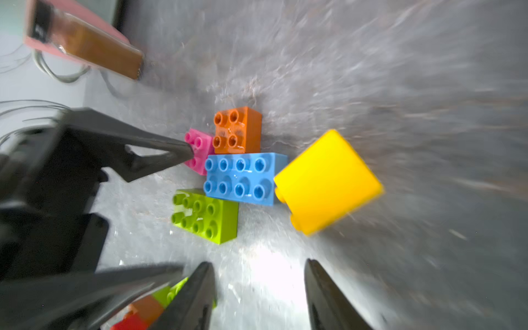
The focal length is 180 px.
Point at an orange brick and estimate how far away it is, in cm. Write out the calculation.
Location: (237, 123)
Edge pixels: (216, 130), (261, 130)
Apparent span = 261 - 216 = 45 px
Physical span: about 3.5 cm
Distance from the camera = focal length * physical span / apparent span = 180 * 3.5 / 45 = 14.0 cm
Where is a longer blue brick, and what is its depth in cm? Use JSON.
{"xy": [241, 175], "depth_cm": 12.8}
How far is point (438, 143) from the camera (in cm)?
8.7
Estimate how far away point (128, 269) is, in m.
0.09
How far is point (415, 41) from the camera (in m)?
0.09
